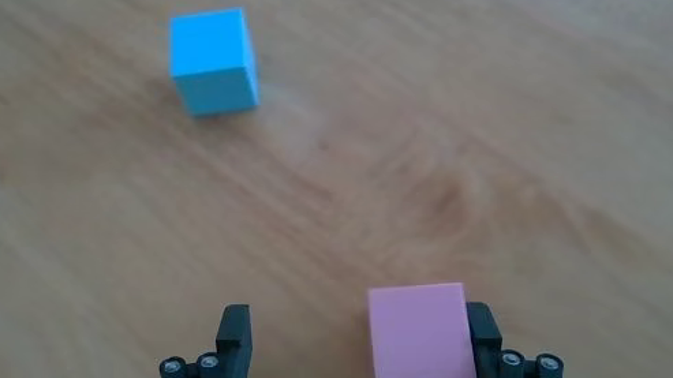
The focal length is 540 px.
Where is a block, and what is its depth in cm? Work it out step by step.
Pixel: (421, 341)
Edge pixels: (371, 341), (469, 333)
Apparent size = sqrt((469 - 371)**2 + (341 - 333)**2) = 98 px
Real size ~ 3.0 cm
Distance = focal length * real size / apparent size = 540 * 3.0 / 98 = 16.5 cm
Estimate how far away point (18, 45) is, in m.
0.25
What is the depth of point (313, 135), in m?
0.23
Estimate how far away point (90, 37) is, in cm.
25.4
